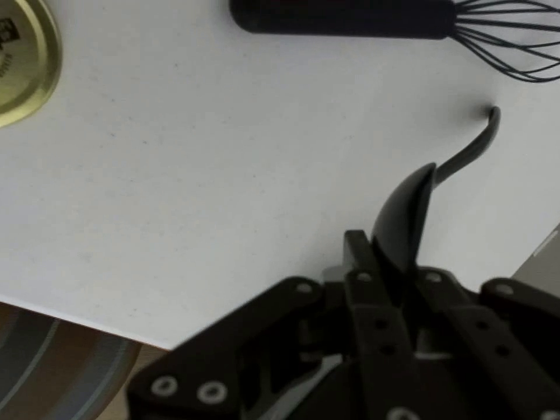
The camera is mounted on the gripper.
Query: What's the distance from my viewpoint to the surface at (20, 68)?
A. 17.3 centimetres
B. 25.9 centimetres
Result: A
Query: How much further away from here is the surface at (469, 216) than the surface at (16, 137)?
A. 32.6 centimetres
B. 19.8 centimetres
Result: B
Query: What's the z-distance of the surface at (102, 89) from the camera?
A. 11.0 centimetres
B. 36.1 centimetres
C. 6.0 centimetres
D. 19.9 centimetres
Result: D
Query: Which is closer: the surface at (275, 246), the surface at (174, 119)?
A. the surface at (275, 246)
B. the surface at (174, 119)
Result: B
